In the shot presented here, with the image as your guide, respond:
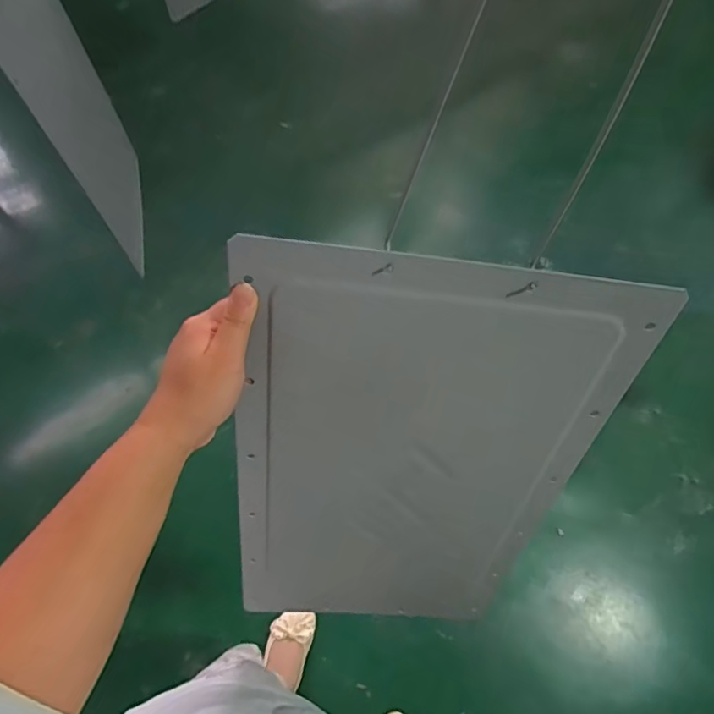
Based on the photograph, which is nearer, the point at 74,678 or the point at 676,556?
the point at 74,678

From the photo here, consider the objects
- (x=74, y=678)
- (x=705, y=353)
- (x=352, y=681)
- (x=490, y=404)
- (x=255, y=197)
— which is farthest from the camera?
(x=255, y=197)

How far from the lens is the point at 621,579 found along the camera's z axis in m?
1.317

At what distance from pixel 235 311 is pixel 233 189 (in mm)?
2203

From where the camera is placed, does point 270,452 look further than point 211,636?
No

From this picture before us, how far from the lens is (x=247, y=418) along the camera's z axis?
1.465 ft

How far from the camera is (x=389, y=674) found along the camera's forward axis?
1187 mm

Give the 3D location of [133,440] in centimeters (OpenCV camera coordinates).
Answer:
(-14.6, 5.4, 34.1)

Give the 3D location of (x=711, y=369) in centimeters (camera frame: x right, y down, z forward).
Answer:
(98.0, 3.4, 144.5)

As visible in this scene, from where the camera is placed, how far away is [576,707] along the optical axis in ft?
3.945

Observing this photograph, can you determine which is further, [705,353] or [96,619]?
[705,353]

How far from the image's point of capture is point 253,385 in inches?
16.74

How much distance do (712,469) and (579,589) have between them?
487 mm

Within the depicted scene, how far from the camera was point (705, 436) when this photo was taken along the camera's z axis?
4.754 feet

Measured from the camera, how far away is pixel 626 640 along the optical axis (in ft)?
4.069

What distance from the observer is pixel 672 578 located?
4.236 feet

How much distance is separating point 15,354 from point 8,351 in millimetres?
22

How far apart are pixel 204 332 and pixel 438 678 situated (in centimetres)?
117.2

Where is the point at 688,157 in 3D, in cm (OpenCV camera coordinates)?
(128.5, -77.3, 202.6)

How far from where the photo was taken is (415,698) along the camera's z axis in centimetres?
117.8

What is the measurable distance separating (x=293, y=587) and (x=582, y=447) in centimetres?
39.9

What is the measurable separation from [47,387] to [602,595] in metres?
1.822

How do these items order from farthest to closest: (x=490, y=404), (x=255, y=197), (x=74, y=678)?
(x=255, y=197) > (x=490, y=404) > (x=74, y=678)
